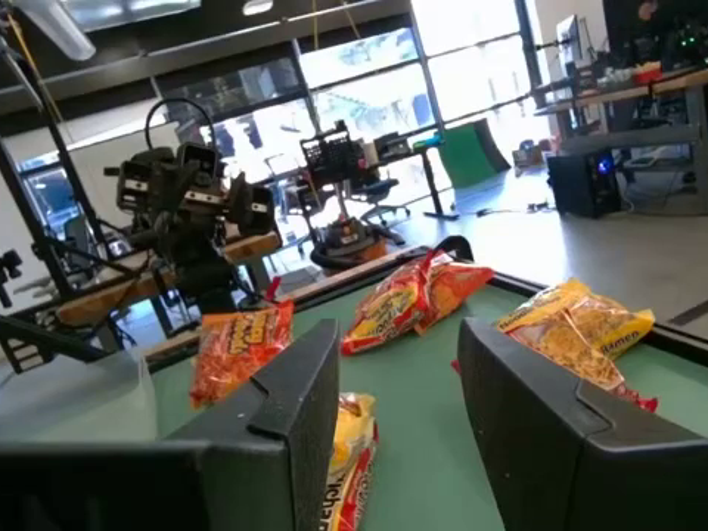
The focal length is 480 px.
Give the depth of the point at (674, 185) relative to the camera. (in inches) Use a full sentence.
In camera coordinates, the point at (674, 185) has a depth of 143.9 inches.
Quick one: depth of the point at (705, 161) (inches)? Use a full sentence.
The point at (705, 161) appears at a camera distance of 122.1 inches.
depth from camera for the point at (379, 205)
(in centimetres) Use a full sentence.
Relative to the camera, the point at (379, 205) sits at a depth of 473.7 centimetres.
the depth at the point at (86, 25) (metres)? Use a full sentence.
The point at (86, 25) lies at roughly 4.349 metres from the camera.
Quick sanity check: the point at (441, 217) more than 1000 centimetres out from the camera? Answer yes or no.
No.
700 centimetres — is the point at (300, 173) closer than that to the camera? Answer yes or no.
Yes.
